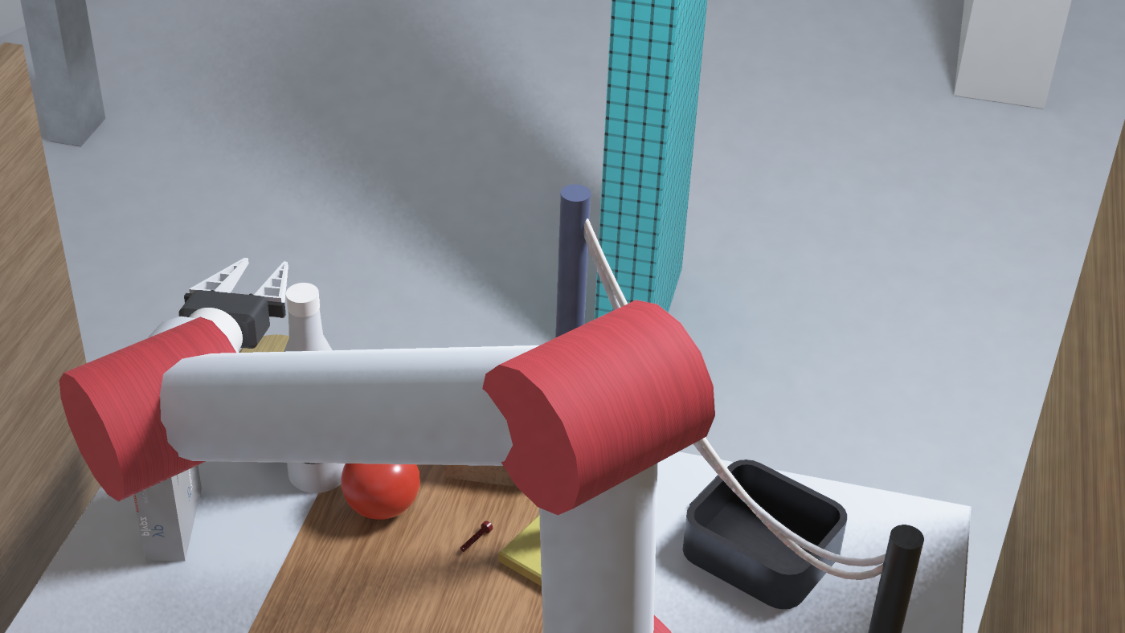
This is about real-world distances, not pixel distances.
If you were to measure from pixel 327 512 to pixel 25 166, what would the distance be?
0.460 metres

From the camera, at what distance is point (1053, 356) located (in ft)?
10.317

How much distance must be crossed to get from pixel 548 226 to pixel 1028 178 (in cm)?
107.6

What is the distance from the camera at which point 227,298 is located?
4.483ft

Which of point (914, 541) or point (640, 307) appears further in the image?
point (914, 541)

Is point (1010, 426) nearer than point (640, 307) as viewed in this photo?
No

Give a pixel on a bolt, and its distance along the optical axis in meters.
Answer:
(484,529), 1.602 meters

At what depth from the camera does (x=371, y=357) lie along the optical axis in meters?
1.140

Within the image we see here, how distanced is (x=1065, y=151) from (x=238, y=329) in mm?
2776

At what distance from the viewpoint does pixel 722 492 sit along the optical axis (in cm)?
162.0

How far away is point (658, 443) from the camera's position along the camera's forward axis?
1049 millimetres

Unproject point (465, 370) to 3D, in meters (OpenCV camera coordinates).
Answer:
(-0.064, 0.036, 1.088)

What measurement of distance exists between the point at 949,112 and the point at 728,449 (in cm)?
129.8

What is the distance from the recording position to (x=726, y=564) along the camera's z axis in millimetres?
1557

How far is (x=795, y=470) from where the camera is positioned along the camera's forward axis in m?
2.881

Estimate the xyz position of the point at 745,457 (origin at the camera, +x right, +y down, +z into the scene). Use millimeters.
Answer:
(322, 249, 2902)

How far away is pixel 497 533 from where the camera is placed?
1.609 meters

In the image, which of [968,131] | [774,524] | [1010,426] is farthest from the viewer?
[968,131]
